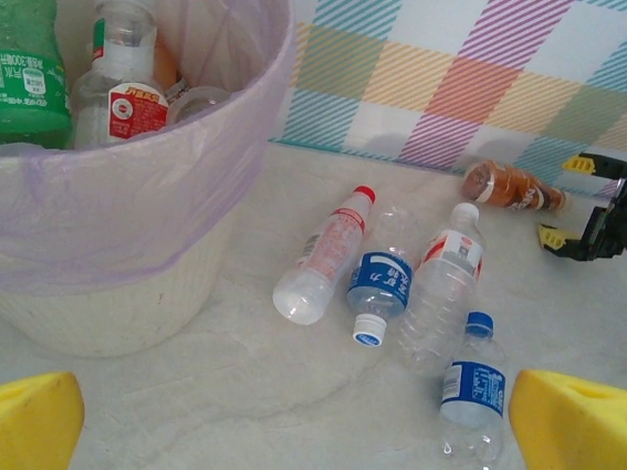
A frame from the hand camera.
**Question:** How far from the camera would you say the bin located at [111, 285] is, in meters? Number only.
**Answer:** 0.226

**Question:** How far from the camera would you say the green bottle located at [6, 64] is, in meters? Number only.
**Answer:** 0.223

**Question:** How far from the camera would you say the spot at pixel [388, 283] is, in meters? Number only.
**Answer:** 0.442

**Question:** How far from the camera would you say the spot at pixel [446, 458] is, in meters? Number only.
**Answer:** 0.427

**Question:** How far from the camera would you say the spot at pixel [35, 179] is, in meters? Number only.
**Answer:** 0.152

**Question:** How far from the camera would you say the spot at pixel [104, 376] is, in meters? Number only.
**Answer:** 0.386

